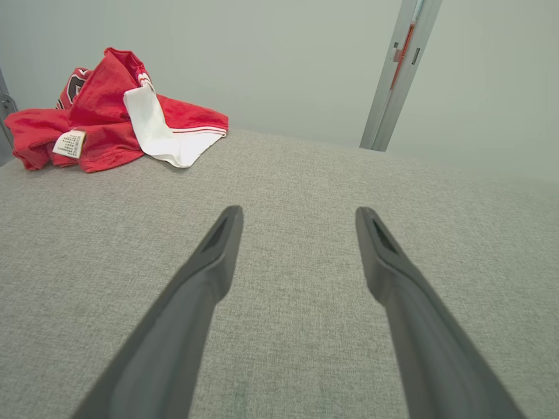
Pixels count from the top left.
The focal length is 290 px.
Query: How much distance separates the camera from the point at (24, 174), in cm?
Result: Roughly 30.1 cm from the viewpoint.
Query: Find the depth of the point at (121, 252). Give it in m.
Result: Depth: 0.224 m.
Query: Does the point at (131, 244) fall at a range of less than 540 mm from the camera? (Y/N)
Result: Y
